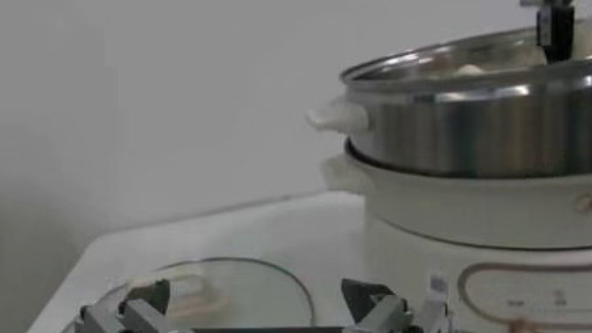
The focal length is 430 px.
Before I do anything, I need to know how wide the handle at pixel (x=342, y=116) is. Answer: 5.0 centimeters
